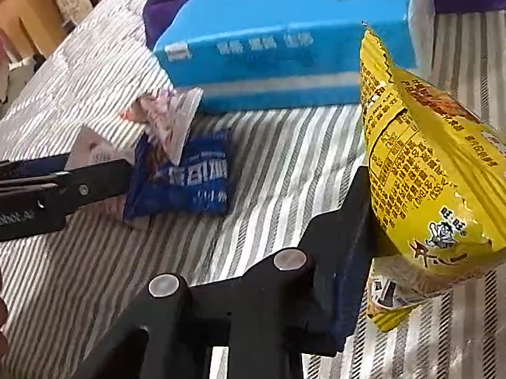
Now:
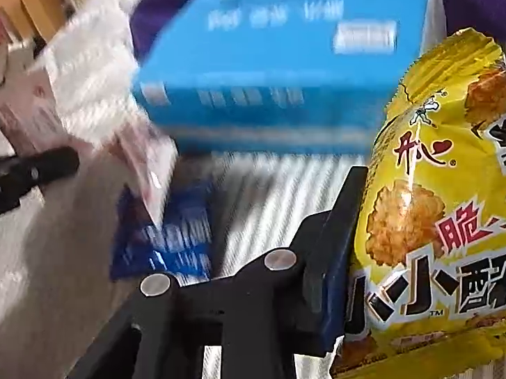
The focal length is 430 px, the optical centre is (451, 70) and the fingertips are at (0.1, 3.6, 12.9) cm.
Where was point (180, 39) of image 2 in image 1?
[200, 6]
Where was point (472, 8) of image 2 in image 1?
out of view
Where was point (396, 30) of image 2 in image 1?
out of view
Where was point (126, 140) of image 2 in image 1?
[145, 101]
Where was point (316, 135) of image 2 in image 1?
[321, 80]
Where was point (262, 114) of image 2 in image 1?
[275, 61]
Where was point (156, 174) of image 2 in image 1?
[177, 121]
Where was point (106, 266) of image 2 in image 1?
[124, 207]
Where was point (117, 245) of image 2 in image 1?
[136, 187]
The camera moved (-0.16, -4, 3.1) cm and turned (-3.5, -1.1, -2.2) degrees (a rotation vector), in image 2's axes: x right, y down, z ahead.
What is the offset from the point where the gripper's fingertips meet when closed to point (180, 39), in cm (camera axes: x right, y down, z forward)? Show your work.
In image 1: (200, 6)
Lens distortion: too large to triangulate
Estimated depth ~ 19.0 cm
Right of the camera ~ -14.0 cm
Down from the camera ~ -1.6 cm
From the fingertips = (right, down, depth) - fingertips = (-14.0, -1.6, 19.0) - (0.1, 3.6, 12.9) = (-14.1, -5.2, 6.1) cm
Between the fingers? no
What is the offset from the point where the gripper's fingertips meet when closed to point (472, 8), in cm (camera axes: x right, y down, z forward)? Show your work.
In image 1: out of view, so can't triangulate
Estimated depth ~ 23.8 cm
Right of the camera = (x - centre x) * depth / focal length = (472 - 451) * 23.8 / 430 = 1.2 cm
Down from the camera = (y - centre y) * depth / focal length = (8 - 70) * 23.8 / 430 = -3.4 cm
From the fingertips = (right, down, depth) - fingertips = (1.2, -3.4, 23.8) - (0.1, 3.6, 12.9) = (1.1, -7.0, 10.9) cm
Between the fingers? no
